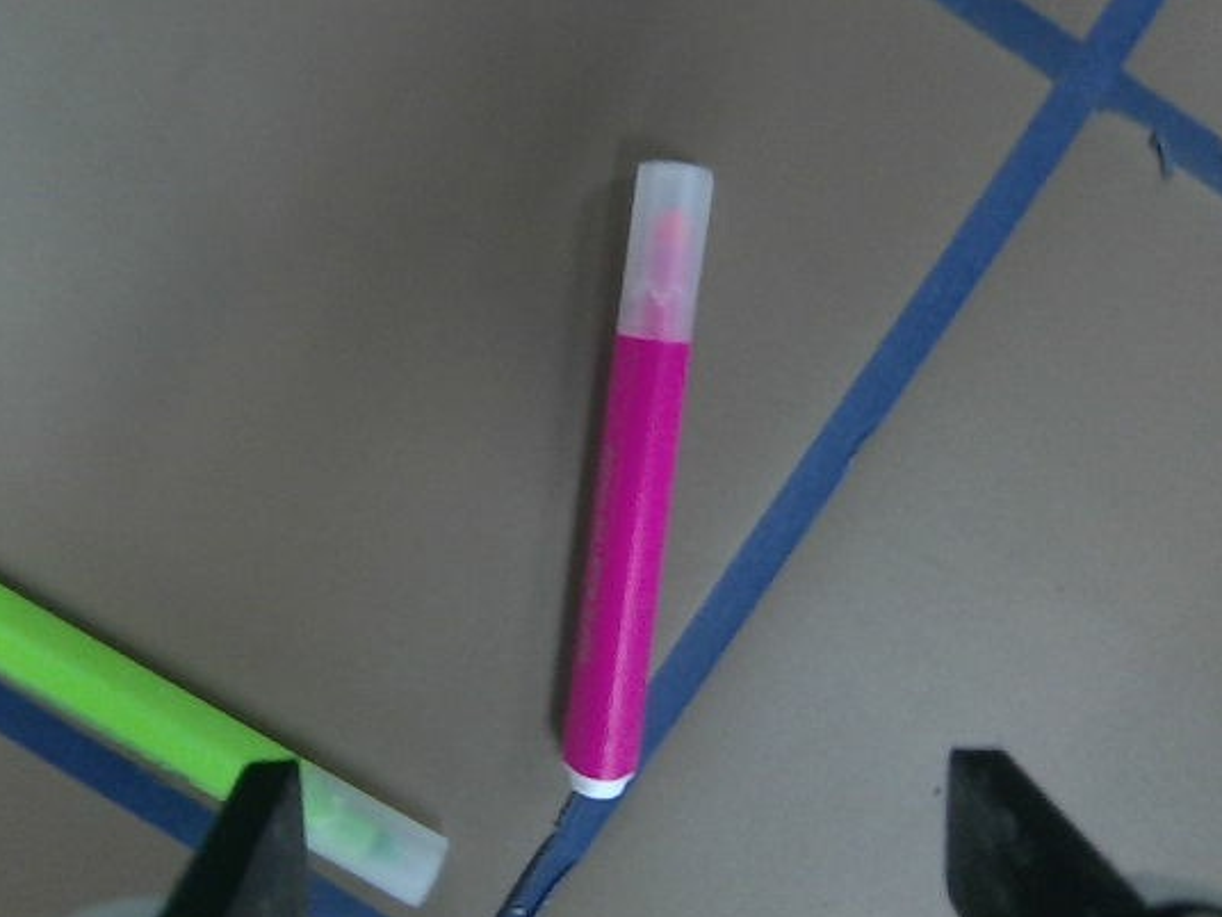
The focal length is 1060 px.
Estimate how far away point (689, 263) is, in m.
0.215
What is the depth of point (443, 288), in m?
0.223
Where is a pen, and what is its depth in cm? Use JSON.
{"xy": [605, 708], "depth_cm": 21.9}
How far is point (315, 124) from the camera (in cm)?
22.0
